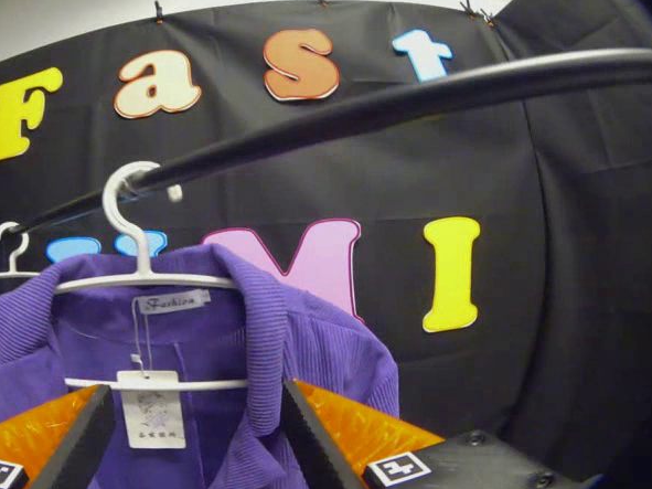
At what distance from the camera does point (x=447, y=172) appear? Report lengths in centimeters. Around 84 cm
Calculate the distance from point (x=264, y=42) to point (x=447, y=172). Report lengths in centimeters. Around 61 cm
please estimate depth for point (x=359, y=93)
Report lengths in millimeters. Around 825 mm
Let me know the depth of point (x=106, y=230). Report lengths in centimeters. Around 69 cm
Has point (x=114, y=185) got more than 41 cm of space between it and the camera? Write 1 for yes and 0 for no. 0
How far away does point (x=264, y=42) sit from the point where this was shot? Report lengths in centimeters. Around 80 cm
